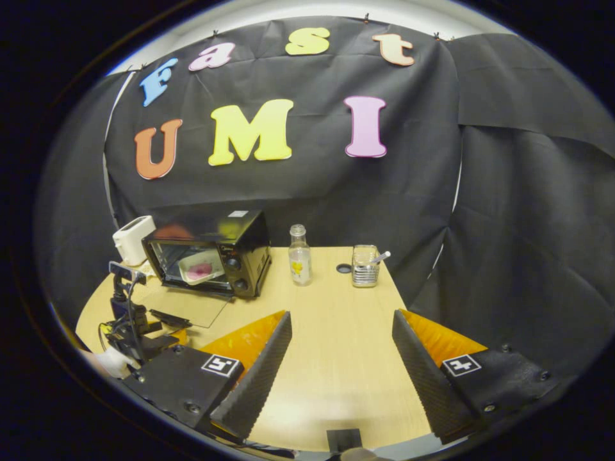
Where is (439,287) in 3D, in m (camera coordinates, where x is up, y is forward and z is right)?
(-0.336, 0.856, 0.664)

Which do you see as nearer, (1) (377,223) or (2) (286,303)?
(2) (286,303)

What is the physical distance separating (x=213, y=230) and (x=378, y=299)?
1.639 ft

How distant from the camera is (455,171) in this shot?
2.312ft

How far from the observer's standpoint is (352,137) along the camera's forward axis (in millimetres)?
723

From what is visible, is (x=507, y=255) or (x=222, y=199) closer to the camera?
(x=507, y=255)

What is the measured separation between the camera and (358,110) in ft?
2.204

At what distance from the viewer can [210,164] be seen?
2.560 feet

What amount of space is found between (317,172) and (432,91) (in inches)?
27.71

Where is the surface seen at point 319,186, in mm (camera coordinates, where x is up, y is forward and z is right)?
(200, 809, 45)

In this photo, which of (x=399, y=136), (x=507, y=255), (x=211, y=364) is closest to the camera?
(x=211, y=364)

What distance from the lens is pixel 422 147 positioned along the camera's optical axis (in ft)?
2.298

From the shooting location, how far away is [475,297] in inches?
23.37

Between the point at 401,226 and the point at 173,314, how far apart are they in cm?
95.2

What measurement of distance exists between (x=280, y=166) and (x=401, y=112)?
0.568 metres

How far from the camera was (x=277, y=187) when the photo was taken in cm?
82.3

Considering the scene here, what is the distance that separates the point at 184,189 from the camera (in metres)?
0.776

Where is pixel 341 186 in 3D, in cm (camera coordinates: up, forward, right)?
(20.3, 80.0, 13.1)

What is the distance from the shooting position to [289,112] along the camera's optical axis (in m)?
0.704

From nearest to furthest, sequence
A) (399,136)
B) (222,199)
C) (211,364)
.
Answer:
(211,364) → (399,136) → (222,199)

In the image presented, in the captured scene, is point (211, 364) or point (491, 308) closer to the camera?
point (211, 364)

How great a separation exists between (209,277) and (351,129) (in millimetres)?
770

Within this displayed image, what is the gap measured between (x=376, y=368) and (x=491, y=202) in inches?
29.44
